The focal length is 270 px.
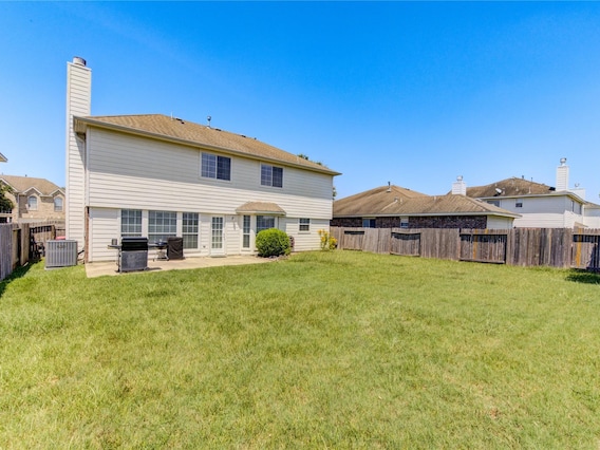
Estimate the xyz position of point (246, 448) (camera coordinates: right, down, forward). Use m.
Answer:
(-0.40, 1.69, 2.06)

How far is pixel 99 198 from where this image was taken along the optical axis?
1036 cm

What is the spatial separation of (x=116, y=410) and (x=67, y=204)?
11.4m

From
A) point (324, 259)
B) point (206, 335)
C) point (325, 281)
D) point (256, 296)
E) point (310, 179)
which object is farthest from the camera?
point (310, 179)

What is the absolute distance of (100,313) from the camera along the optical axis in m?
4.95

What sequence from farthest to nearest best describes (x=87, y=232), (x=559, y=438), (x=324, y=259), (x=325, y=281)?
(x=324, y=259) → (x=87, y=232) → (x=325, y=281) → (x=559, y=438)

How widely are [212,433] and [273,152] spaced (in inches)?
602

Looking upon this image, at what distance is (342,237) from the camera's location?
18.8 m

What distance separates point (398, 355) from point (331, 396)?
132 cm

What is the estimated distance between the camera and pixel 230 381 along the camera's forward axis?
2936 millimetres

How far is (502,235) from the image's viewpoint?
12.8 metres

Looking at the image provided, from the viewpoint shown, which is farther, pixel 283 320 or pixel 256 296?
pixel 256 296

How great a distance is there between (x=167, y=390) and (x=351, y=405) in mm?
1834

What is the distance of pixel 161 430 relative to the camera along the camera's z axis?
2.25 metres

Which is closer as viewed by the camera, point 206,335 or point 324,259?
point 206,335

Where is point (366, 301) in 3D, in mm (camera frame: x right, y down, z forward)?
(1449, 1674, 5933)

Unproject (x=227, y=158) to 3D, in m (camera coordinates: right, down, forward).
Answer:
(-3.57, -3.27, 13.61)

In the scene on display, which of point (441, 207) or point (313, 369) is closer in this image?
point (313, 369)

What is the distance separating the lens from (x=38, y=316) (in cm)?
460

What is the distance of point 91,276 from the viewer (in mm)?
7997

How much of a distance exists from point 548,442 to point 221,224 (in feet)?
42.4

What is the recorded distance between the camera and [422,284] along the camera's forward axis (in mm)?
7850

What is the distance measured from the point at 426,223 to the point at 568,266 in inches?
341
